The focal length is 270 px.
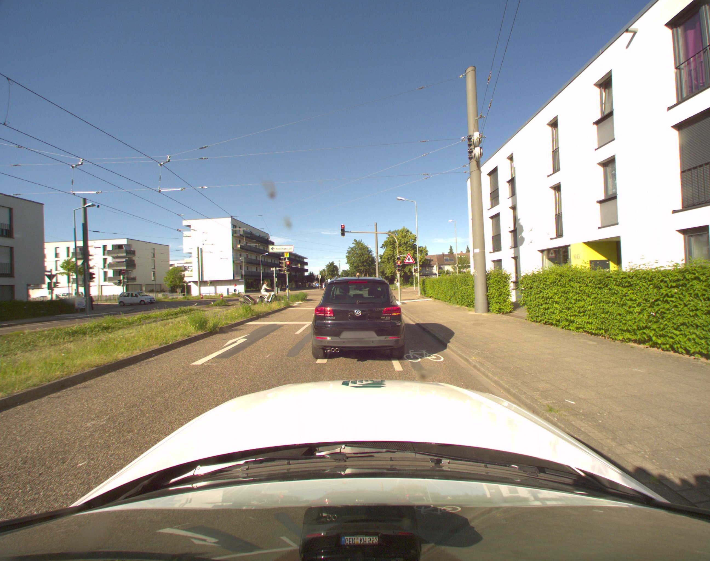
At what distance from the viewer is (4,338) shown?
30.1ft

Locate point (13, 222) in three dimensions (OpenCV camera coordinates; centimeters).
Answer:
(-2646, -428, 2028)

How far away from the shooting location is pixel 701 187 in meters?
6.90

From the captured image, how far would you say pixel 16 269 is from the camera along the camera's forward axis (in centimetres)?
2022

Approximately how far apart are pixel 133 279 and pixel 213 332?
70.0 m

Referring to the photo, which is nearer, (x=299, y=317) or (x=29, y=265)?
(x=299, y=317)

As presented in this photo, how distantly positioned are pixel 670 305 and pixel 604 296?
122 cm

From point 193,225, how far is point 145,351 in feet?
202

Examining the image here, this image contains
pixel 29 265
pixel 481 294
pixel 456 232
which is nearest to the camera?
pixel 481 294

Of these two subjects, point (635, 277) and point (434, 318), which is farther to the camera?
point (434, 318)

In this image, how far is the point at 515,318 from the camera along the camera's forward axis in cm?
885

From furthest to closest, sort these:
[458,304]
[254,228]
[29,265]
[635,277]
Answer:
[254,228]
[29,265]
[458,304]
[635,277]

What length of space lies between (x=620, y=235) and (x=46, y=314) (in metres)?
33.1

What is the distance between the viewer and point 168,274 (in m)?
58.6

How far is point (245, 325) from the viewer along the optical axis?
973 cm

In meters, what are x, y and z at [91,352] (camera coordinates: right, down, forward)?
(-5.82, 1.57, 5.76)

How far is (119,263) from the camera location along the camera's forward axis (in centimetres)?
5800

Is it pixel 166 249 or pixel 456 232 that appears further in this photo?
pixel 166 249

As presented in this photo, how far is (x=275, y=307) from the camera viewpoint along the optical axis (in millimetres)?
14959

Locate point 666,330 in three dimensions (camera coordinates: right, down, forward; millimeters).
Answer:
(5331, 893, 4626)

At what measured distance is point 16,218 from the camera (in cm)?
2040

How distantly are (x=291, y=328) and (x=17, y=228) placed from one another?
27.1 meters

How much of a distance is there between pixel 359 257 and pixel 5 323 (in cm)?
5663
